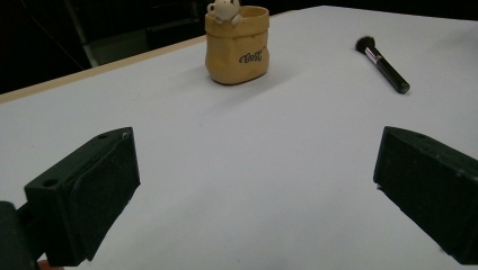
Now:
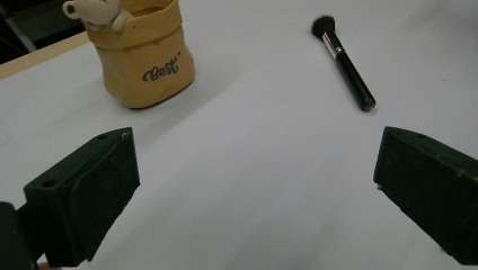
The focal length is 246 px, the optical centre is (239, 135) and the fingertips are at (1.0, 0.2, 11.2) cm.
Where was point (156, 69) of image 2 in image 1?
[249, 54]
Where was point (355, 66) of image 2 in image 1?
[392, 66]
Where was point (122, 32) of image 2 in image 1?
[235, 25]
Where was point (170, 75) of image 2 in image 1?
[256, 62]
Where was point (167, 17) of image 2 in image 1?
[262, 20]
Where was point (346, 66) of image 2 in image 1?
[385, 65]
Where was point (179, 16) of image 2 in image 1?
[268, 22]
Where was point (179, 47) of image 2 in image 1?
[265, 43]
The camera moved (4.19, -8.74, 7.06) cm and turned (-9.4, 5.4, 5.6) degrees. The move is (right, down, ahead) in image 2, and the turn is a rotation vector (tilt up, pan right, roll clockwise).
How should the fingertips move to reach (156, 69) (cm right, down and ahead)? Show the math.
Match in image 1: (249, 54)
Lens distortion: small
Without the rotation = (249, 54) rotated by (9.4, -5.4, -5.6) degrees = (215, 7)
Disparity in y = 7 - 69 = -62 px
Pixels from centre = 7 - 135 = -128 px
Depth = (focal length * move down - pixels from centre * move ahead) / disparity = (246 * (-8.74) - (-128) * 7.06) / (-62) = (-2150.04 - (-903.68)) / (-62) = -1246.36 / (-62) = 20.1 cm
Right of the camera = (x - centre x) * depth / focal length = (156 - 239) * 20.1 / 246 = -6.8 cm
Down from the camera = (y - centre y) * depth / focal length = (69 - 135) * 20.1 / 246 = -5.4 cm
Offset = (right, down, depth) - fingertips = (-6.8, -5.4, 20.1) - (1.0, 0.2, 11.2) = (-7.8, -5.6, 8.9) cm
Between the fingers? no
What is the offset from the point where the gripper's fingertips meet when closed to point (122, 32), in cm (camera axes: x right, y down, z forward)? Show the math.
Match in image 1: (235, 25)
Lens distortion: small
Without the rotation = (235, 25) rotated by (9.4, -5.4, -5.6) degrees = (196, -27)
Disparity in x = 196 - 122 = 74 px
Pixels from centre = 196 - 239 = -43 px
Depth = (focal length * move right - pixels from centre * move ahead) / disparity = (246 * 4.19 - (-43) * 7.06) / 74 = (1030.74 - (-303.58)) / 74 = 1334.32 / 74 = 18.0 cm
Right of the camera ~ -8.7 cm
Down from the camera ~ -7.7 cm
Offset = (right, down, depth) - fingertips = (-8.7, -7.7, 18.0) - (1.0, 0.2, 11.2) = (-9.7, -7.9, 6.8) cm
Between the fingers? no
